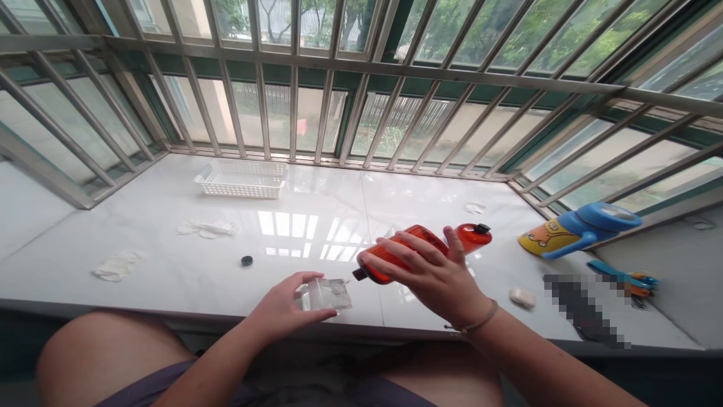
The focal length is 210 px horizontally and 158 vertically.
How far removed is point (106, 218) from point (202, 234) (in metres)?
0.28

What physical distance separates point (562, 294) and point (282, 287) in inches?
26.97

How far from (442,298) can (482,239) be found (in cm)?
29.5

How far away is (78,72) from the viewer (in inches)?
14.79

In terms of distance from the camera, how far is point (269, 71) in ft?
1.82

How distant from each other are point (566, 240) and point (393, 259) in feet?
1.82

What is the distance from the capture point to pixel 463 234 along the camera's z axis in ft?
1.80

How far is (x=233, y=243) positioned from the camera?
1.608ft

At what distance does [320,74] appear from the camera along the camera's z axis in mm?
600

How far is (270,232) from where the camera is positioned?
132.5 centimetres

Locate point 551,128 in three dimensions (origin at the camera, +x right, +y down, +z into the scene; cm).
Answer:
(64.0, -34.9, 90.1)

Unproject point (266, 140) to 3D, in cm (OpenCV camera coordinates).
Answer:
(-34.6, -30.1, 70.8)

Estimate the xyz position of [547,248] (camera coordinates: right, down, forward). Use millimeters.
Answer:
(470, 155, 683)

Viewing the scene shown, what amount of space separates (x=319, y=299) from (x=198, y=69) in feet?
2.73

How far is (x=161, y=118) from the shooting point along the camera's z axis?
0.64 metres

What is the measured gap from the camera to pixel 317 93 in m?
4.29

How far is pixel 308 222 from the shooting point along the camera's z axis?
1.29 m
